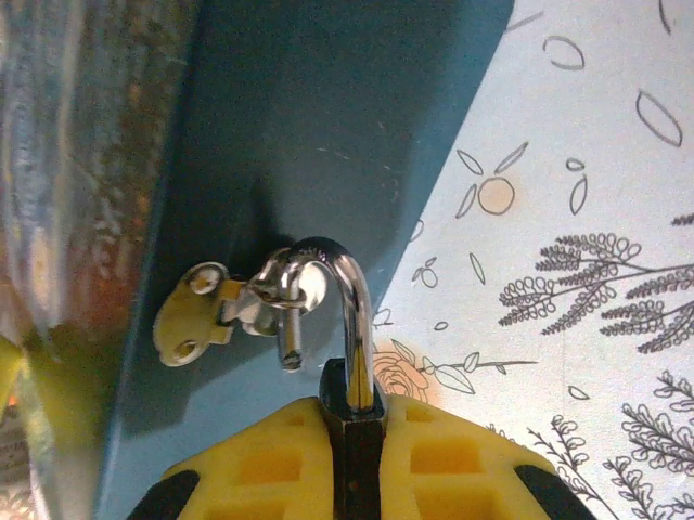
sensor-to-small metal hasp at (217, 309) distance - 8 centimetres
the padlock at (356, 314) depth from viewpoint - 8 centimetres
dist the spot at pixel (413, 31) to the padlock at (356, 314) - 6 centimetres
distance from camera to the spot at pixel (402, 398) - 9 centimetres
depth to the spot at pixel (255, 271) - 9 centimetres
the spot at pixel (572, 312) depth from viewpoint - 9 centimetres
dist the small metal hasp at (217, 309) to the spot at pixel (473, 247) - 6 centimetres
